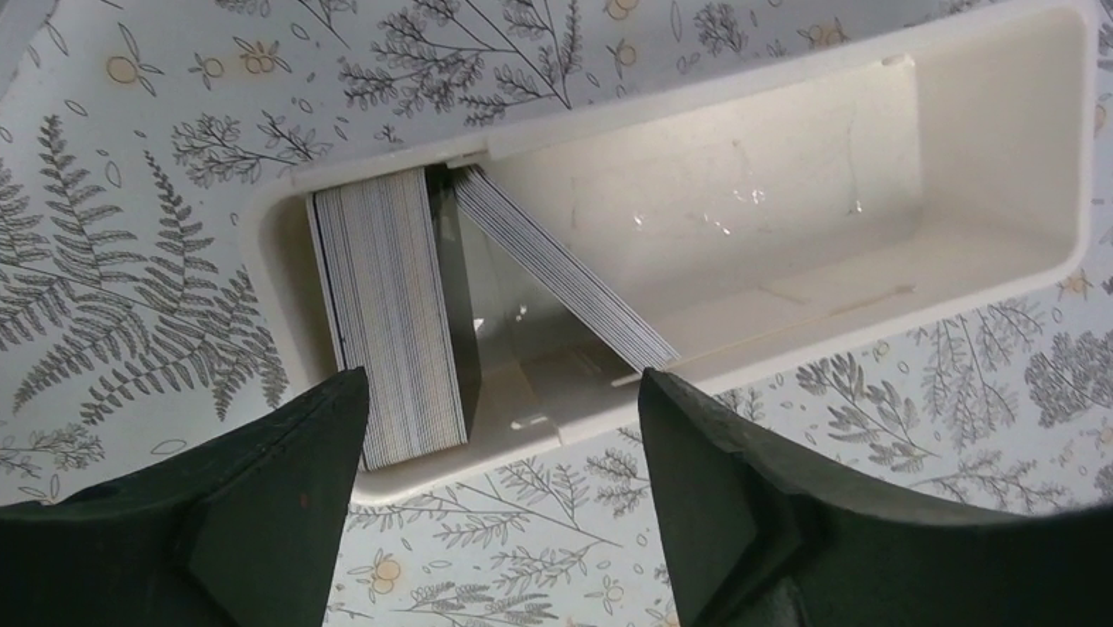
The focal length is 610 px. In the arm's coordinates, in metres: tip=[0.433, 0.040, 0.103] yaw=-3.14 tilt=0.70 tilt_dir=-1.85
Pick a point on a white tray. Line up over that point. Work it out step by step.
White tray: at (881, 157)
Spot straight below the gripper: (466, 323)
Gap right in the picture ≈ 0.178 m
Gap up in the picture ≈ 0.060 m
Picture right, in the arm's axes = (cos(yaw), sin(yaw)) = (cos(-3.14), sin(-3.14)) = (-1.000, -0.002)
Picture up, in the arm's axes = (-sin(yaw), cos(yaw)) = (0.002, -1.000)
Move = gap right × picture right + gap up × picture up = 0.178 × (-1.000, -0.002) + 0.060 × (0.002, -1.000) = (-0.178, -0.060) m
New position = tip + move = (0.433, 0.040) + (-0.178, -0.060) = (0.255, -0.020) m
Distance to move = √((-0.178)² + (-0.060)²) = 0.188 m
Lined up before moving (within 0.02 m)? 0.188 ≥ 0.02, so no
